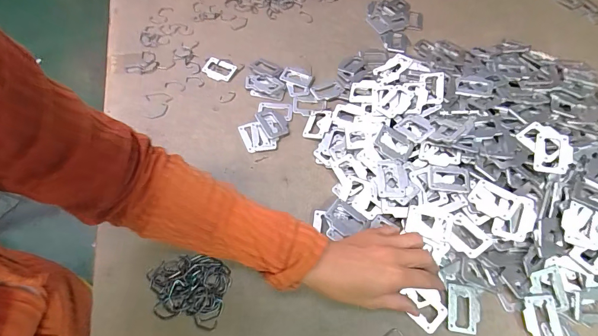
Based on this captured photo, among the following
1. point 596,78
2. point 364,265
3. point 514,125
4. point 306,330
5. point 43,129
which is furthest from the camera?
point 596,78

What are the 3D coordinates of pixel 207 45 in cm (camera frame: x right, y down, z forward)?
(-15.8, -21.1, 59.2)

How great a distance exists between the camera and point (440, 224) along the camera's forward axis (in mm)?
393

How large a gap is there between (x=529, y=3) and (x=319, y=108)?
1.855 feet

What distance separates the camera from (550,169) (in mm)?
400

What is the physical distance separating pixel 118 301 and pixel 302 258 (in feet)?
0.721

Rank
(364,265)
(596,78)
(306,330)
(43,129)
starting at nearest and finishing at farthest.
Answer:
1. (43,129)
2. (364,265)
3. (306,330)
4. (596,78)

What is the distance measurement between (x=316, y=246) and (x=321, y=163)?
168mm

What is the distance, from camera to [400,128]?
46.6 cm

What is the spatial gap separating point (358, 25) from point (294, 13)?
0.126 metres

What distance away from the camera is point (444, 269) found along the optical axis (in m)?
0.386

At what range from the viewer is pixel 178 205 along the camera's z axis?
0.317m

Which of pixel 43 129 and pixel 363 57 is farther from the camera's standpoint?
pixel 363 57

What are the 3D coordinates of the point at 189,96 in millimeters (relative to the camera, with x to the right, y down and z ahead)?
(-169, -111, 533)

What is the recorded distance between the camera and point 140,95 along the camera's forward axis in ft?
1.733

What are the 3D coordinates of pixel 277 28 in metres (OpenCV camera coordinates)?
(-0.041, -0.264, 0.642)

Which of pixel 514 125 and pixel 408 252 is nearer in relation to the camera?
pixel 408 252

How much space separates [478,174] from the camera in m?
0.424

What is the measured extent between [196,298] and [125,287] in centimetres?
8.2

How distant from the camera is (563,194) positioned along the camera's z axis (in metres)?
0.404

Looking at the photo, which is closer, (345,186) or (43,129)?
(43,129)

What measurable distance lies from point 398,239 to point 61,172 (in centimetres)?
29.4

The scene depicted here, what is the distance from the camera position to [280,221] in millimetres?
333
